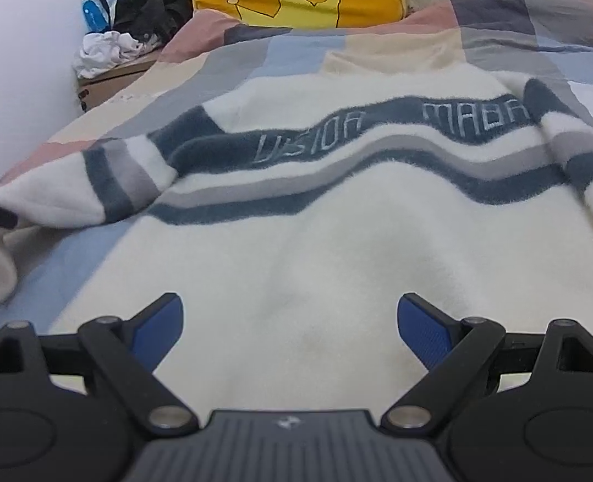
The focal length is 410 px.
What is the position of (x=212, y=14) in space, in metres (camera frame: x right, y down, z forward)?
(-0.225, -0.599, 0.947)

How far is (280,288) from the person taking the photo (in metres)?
0.247

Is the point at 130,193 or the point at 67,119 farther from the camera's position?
the point at 67,119

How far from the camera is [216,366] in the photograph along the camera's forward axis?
0.227m

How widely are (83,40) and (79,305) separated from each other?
1.235 m

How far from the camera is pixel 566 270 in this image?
0.199m

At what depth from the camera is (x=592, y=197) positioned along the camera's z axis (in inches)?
8.35

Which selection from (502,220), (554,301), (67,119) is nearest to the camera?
(554,301)

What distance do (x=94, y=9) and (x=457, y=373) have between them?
164.6 centimetres

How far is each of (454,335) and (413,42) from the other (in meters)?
0.767

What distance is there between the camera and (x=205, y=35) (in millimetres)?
926

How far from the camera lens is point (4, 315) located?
0.298 m

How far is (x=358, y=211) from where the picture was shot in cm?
26.4

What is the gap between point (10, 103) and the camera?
101.2 cm

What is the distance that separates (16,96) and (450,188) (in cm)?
133.0

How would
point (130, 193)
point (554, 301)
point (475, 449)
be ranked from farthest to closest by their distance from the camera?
1. point (130, 193)
2. point (554, 301)
3. point (475, 449)

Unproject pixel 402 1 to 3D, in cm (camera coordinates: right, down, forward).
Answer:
(28.9, -63.3, 92.7)

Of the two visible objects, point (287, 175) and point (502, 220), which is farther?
point (287, 175)

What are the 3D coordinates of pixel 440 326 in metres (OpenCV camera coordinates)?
(0.038, 0.023, 0.101)

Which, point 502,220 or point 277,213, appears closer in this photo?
point 502,220

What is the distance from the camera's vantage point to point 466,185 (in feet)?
0.931

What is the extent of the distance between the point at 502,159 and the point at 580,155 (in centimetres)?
6.8

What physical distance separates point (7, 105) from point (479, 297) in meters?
1.370
